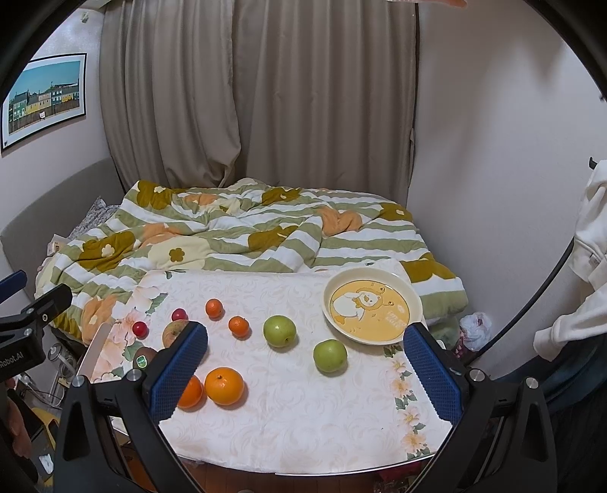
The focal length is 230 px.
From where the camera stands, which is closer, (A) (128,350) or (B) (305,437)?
(B) (305,437)

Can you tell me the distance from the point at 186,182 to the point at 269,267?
1085 millimetres

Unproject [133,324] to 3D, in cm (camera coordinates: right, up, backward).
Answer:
(-33.7, -12.9, -35.6)

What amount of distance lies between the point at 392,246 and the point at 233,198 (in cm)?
86.2

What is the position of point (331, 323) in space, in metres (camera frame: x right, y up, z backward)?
(0.046, -0.108, -0.380)

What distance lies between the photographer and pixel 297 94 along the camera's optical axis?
3.781 feet

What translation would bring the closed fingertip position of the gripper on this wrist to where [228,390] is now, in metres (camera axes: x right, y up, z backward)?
(-0.106, -0.143, -0.142)

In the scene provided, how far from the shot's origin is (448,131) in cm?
85.5

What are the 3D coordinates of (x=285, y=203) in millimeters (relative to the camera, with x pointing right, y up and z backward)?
(-101, 305, -1241)

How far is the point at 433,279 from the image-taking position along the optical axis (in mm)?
636

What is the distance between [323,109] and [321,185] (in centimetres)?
51.5

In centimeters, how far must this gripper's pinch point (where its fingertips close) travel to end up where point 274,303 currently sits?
33.8

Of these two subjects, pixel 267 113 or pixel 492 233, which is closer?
pixel 492 233

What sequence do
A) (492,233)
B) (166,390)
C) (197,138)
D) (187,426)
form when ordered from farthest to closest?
(197,138)
(492,233)
(187,426)
(166,390)

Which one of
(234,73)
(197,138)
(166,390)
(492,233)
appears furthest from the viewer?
(197,138)

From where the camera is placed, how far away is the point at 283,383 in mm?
323

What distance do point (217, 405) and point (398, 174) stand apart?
5.113 feet

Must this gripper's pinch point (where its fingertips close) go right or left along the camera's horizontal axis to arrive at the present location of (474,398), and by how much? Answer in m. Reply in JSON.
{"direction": "right", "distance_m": 0.055}

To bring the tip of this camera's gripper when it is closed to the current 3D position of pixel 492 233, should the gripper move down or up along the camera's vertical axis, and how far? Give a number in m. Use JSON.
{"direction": "up", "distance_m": 0.133}

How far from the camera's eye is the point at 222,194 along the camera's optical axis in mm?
1271

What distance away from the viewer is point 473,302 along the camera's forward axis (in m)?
0.781

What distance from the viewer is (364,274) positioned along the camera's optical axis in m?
0.501

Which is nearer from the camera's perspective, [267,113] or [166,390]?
[166,390]

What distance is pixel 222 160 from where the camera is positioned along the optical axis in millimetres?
1267

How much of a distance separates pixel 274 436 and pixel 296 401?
6.6cm

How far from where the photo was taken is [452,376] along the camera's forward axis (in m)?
0.065

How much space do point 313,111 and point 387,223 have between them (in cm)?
82.5
